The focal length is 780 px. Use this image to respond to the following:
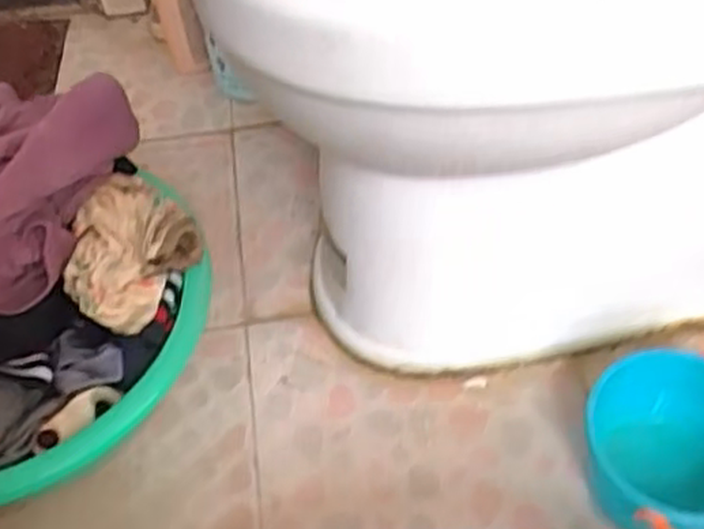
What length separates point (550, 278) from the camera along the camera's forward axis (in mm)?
682

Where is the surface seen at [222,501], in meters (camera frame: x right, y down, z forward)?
(-0.108, 0.198, 0.669)

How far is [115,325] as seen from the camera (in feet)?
2.060

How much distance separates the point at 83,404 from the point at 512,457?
0.351 m

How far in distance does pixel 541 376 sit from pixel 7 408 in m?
0.449

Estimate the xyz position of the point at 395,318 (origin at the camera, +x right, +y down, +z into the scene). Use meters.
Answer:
(0.041, 0.050, 0.729)

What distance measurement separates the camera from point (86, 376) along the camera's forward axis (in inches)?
24.50

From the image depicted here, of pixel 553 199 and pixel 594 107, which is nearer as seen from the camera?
pixel 594 107

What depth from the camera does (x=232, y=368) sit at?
2.455 ft

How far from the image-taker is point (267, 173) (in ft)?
3.030

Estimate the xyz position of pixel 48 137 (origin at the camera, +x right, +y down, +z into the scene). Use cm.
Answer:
(-23.0, -9.7, 60.3)

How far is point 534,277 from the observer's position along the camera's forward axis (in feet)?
2.241

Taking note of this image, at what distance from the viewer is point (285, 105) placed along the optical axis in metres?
0.503

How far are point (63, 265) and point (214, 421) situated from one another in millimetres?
198

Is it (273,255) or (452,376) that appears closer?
(452,376)

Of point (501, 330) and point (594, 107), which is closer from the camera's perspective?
point (594, 107)

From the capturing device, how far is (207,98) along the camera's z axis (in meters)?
1.006

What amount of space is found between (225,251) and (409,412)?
31.5 cm

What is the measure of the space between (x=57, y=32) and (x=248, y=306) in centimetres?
55.8

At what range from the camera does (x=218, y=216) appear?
0.912m

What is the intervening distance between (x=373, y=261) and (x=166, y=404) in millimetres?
233

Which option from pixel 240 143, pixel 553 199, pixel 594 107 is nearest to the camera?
pixel 594 107

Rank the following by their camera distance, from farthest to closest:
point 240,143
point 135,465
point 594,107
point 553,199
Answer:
1. point 240,143
2. point 135,465
3. point 553,199
4. point 594,107
